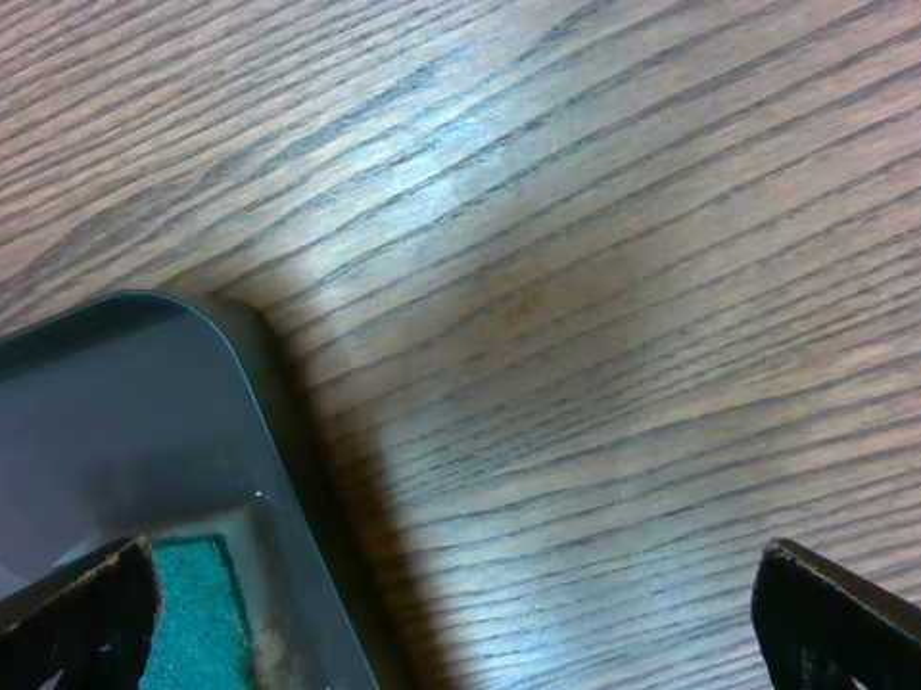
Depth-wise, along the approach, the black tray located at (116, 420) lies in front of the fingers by 97 millimeters.
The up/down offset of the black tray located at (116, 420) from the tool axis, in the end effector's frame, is 34 millimeters down.
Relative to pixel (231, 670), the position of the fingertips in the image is higher.
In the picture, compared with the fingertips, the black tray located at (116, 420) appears higher.
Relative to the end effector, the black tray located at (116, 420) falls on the left.
